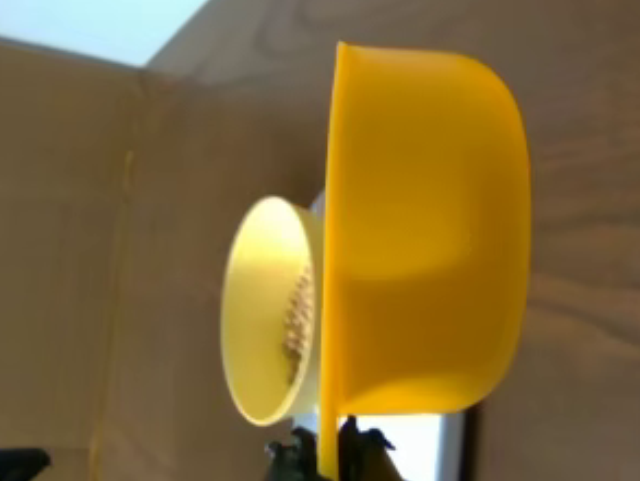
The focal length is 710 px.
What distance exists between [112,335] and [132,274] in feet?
0.409

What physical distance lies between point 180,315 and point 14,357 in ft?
1.327

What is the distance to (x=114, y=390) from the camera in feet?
3.442

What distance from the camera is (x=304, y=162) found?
1.803 feet

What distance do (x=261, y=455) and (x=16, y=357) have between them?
0.640 m

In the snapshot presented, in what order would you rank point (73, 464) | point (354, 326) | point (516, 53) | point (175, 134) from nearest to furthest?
point (354, 326), point (516, 53), point (175, 134), point (73, 464)

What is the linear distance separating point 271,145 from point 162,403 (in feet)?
1.209

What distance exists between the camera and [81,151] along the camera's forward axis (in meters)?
1.098

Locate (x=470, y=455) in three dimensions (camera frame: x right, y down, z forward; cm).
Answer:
(7.3, 10.4, 34.3)

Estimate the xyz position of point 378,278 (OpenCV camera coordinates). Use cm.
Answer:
(0.8, 0.5, 9.4)

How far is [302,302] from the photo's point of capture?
16.48 inches

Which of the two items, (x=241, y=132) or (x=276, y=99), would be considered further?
(x=241, y=132)

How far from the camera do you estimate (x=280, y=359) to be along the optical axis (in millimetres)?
416

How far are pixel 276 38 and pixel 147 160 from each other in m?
0.442

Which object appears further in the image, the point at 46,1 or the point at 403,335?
the point at 46,1

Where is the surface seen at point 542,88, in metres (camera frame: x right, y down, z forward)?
(0.103, -0.070, 0.328)

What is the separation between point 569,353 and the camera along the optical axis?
29.7 centimetres

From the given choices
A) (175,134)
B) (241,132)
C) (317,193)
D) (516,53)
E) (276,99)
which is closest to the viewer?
(516,53)

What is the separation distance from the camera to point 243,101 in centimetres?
69.1

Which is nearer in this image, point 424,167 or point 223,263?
point 424,167

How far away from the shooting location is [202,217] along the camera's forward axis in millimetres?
763

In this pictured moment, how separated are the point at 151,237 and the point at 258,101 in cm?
36.3

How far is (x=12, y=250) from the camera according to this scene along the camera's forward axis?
41.38 inches
